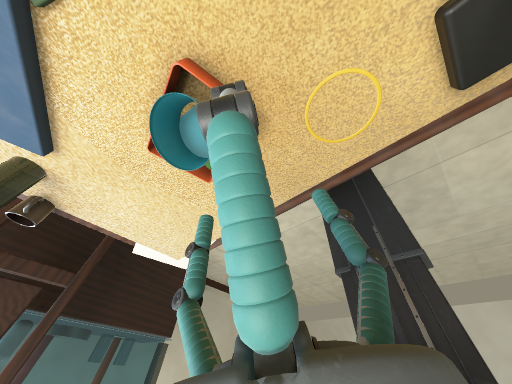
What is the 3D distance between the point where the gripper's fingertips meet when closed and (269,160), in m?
0.232

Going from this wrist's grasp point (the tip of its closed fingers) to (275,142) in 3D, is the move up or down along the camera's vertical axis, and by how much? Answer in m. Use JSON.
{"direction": "up", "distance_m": 0.088}

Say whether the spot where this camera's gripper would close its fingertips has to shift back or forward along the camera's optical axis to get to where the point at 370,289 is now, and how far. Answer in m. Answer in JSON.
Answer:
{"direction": "back", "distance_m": 0.070}

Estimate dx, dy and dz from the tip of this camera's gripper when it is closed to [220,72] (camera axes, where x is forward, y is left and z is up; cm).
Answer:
(11.4, 5.6, 17.9)

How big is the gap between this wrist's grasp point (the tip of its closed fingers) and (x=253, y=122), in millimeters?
120

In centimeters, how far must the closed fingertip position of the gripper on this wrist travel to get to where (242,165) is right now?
12.9

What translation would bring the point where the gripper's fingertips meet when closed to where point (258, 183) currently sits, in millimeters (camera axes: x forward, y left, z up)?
(-129, -2, -10)

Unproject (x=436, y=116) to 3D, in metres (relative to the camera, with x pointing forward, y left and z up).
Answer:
(0.311, -0.311, 0.130)

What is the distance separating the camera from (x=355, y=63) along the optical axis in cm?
26.9

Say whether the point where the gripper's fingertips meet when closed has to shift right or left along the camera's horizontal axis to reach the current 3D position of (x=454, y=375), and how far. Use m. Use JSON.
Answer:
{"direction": "right", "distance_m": 0.045}

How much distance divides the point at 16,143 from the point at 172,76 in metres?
0.407

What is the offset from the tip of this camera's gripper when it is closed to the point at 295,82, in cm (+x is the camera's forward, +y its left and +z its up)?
(11.6, -6.5, 16.5)

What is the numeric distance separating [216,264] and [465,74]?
2860mm

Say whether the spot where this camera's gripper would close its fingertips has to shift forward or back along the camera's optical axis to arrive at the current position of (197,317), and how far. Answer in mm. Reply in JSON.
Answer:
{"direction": "back", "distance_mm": 60}

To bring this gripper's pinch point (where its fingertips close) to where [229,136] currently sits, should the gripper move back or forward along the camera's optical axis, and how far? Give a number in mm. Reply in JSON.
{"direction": "back", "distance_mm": 127}

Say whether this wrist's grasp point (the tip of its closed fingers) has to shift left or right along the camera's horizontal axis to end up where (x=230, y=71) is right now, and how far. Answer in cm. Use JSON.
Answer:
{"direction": "left", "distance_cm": 3.9}

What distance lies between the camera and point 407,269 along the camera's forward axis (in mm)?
505

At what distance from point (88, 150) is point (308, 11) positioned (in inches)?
20.00

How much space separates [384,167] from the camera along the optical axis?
1.322 m

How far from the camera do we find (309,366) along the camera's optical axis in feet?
0.111
